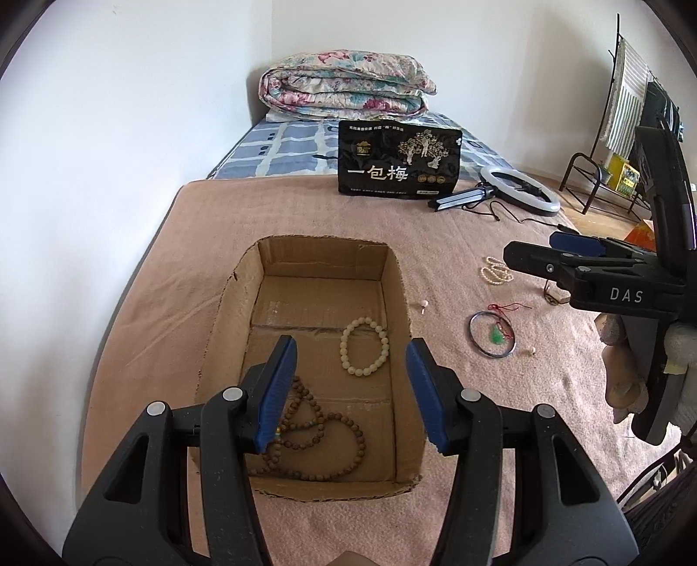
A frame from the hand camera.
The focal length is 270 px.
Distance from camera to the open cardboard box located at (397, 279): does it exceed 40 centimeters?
No
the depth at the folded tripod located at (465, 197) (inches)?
~20.0 inches
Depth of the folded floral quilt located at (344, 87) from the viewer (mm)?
~911 millimeters
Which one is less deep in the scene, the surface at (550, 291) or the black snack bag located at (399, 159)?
The surface at (550, 291)
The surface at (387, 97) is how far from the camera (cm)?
~96.6 centimeters
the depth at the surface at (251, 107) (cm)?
~91.9 centimeters
